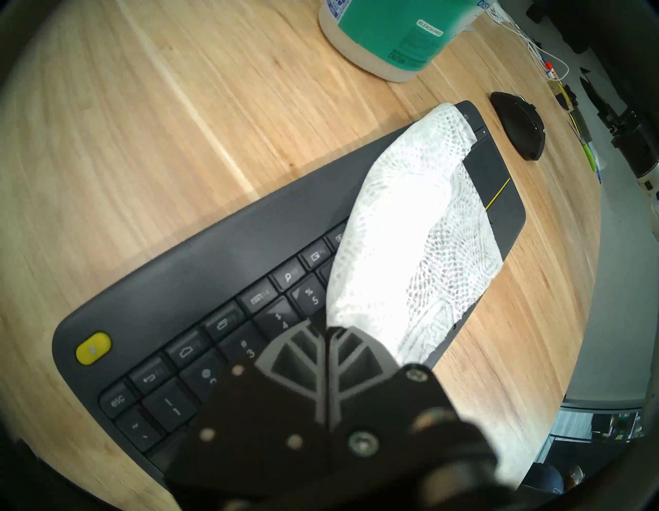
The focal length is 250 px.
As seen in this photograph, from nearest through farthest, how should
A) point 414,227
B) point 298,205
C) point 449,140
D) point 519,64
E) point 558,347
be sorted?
point 298,205 < point 414,227 < point 449,140 < point 558,347 < point 519,64

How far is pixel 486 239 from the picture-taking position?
0.190m

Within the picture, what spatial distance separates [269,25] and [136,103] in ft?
0.392

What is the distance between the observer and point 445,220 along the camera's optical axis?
17.1cm

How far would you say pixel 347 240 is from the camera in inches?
5.06

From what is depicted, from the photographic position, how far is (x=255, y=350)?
0.336ft

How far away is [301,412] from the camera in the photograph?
0.061 metres

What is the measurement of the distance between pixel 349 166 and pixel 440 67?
0.741ft

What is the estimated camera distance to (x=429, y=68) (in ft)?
0.787

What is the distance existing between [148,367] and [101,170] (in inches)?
3.76

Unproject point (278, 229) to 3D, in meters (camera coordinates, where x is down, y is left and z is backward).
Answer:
(-0.011, 0.023, -0.116)

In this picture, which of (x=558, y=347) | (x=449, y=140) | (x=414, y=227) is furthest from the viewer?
(x=558, y=347)

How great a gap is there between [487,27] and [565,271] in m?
0.527

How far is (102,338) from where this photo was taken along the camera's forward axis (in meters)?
0.077

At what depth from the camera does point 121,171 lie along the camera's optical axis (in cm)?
10.7

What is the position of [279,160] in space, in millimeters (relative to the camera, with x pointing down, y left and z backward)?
(-55, 28, -144)

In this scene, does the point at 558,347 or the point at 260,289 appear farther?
the point at 558,347

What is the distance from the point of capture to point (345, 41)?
0.563ft

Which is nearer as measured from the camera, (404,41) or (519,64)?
(404,41)

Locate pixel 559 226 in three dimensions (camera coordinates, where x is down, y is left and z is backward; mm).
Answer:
(-40, -334, -312)

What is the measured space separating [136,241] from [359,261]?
0.107m

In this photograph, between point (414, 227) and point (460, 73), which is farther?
point (460, 73)

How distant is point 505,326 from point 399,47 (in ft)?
0.810
